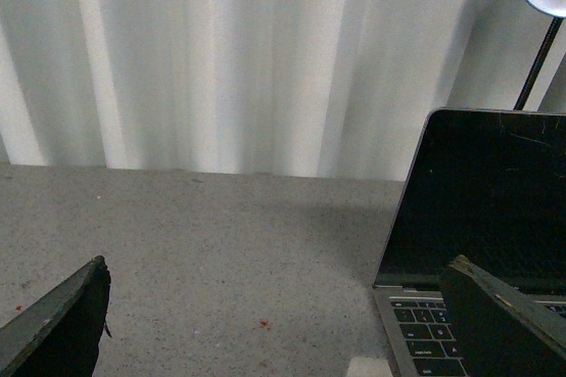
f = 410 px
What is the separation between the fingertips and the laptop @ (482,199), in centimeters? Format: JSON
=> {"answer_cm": 33.8}
